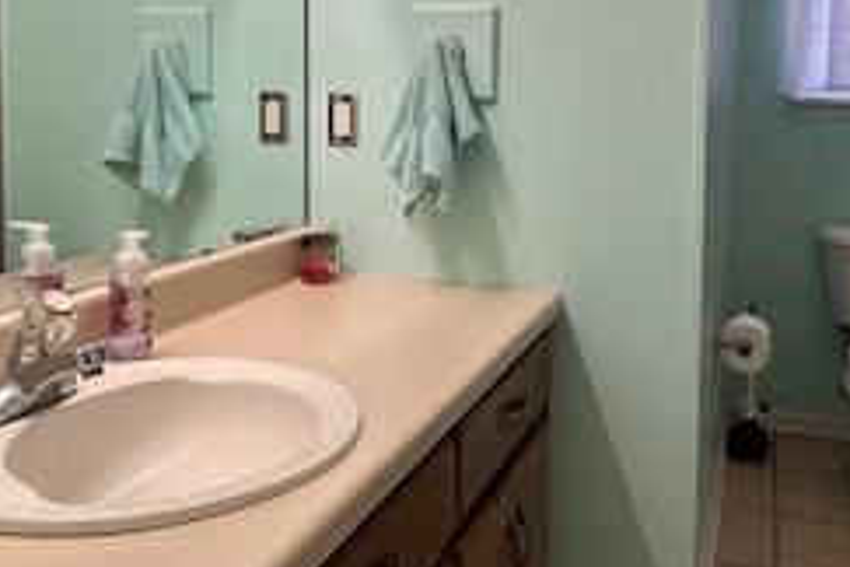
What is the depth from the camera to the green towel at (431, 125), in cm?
157.2
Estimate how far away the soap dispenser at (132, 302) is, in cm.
114.8
